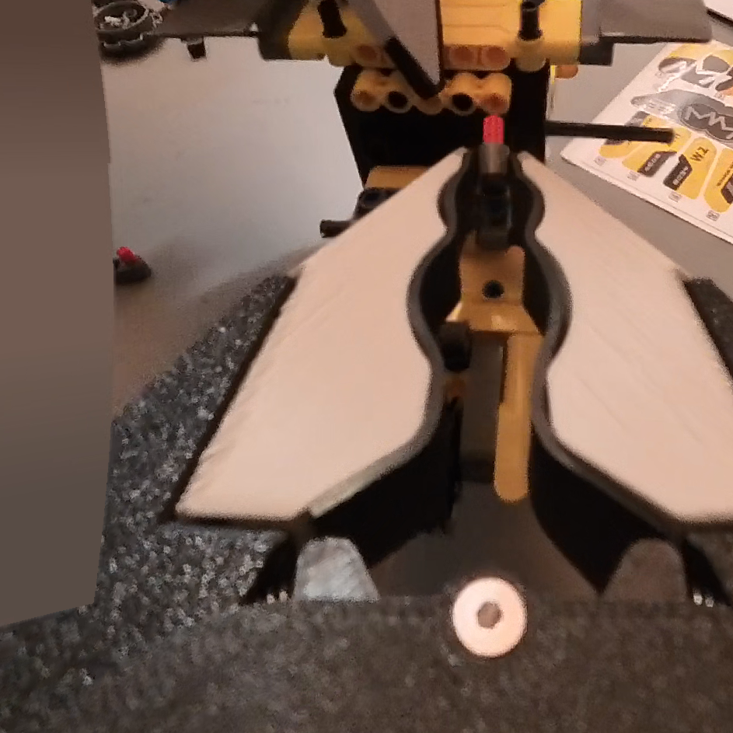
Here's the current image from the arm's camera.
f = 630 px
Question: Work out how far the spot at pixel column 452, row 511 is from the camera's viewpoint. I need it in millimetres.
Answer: 203 millimetres

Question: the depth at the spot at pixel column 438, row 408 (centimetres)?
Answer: 7.8 centimetres

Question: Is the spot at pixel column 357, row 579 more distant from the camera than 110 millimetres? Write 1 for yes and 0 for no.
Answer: 0

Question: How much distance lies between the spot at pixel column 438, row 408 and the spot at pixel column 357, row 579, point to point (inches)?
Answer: 0.8 inches

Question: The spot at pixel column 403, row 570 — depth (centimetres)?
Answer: 20.7 centimetres

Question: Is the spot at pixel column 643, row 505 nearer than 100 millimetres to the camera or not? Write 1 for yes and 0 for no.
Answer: 1

